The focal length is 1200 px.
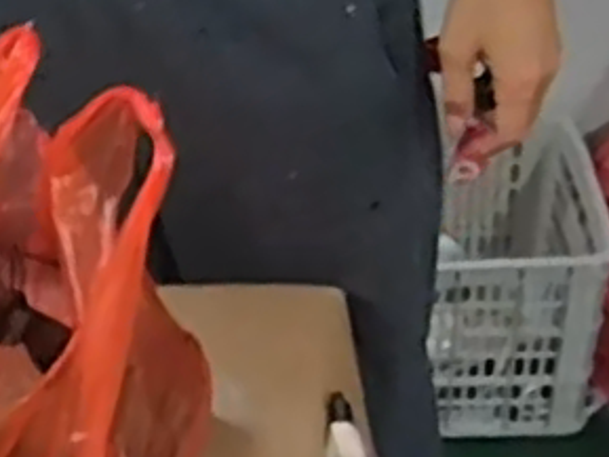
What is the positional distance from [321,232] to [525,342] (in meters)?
0.828

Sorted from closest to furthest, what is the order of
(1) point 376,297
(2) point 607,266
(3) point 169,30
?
(3) point 169,30 → (1) point 376,297 → (2) point 607,266

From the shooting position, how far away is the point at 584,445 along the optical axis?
61.29 inches

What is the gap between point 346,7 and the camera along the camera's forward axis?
2.338 feet

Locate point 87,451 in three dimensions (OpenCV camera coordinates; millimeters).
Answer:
(-96, 99, 527)

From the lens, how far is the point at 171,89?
2.375 ft

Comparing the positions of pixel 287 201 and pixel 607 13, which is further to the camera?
pixel 607 13

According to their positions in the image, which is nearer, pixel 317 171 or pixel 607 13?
pixel 317 171

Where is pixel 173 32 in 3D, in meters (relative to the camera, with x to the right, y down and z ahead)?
(-0.077, -0.115, 0.706)

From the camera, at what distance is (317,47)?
70.4cm

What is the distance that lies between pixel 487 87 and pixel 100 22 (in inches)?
9.31

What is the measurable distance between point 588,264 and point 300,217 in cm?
81.8

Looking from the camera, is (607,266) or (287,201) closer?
(287,201)

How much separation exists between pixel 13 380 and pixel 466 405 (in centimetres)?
111.7

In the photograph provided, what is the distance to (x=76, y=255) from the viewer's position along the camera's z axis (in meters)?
0.566

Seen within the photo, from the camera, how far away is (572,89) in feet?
5.608

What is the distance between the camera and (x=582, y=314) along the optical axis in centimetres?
152.0

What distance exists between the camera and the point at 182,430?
589mm

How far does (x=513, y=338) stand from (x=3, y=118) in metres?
1.096

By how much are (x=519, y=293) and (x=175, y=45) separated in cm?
87.8

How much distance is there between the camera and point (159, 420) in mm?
577

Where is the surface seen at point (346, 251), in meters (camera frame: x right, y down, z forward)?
(0.026, 0.015, 0.771)

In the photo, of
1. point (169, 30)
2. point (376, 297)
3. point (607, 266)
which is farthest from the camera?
point (607, 266)
